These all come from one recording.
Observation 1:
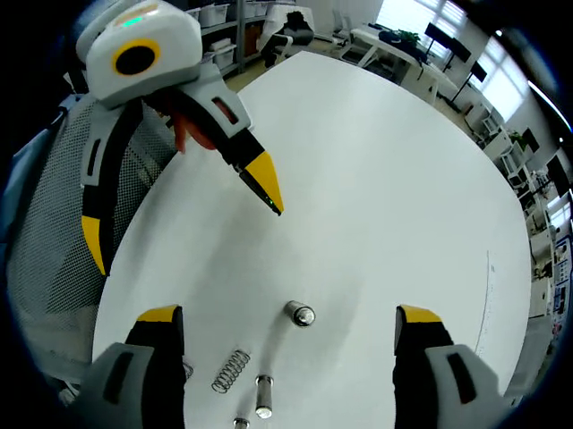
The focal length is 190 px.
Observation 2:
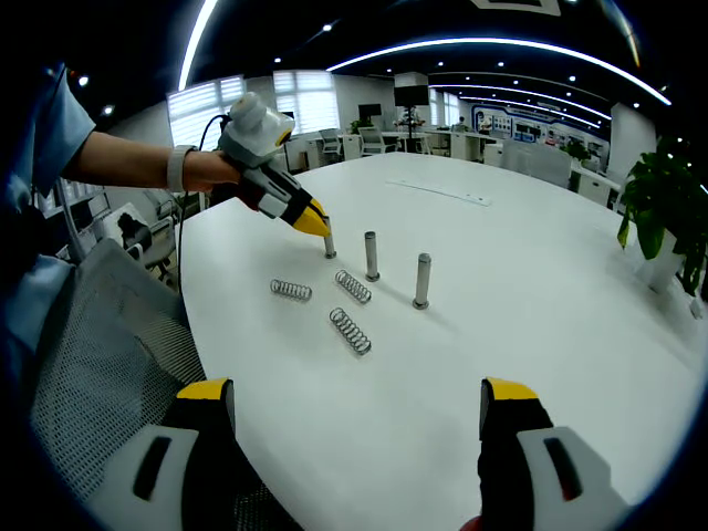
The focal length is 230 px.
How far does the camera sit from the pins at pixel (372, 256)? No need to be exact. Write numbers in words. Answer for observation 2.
twenty-six centimetres
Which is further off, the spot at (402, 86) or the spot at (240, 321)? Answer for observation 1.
the spot at (402, 86)
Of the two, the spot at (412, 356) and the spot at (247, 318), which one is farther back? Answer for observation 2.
the spot at (247, 318)
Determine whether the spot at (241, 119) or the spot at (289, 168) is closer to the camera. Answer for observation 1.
the spot at (241, 119)
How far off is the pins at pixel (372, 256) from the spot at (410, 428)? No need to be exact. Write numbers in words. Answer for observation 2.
eighteen centimetres
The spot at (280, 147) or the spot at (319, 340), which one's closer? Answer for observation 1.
the spot at (319, 340)
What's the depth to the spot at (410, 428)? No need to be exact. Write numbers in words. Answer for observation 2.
fourteen centimetres
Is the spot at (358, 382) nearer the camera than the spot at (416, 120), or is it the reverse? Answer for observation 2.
the spot at (358, 382)
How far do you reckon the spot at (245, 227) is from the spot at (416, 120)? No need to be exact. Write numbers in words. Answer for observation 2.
four hundred ten centimetres
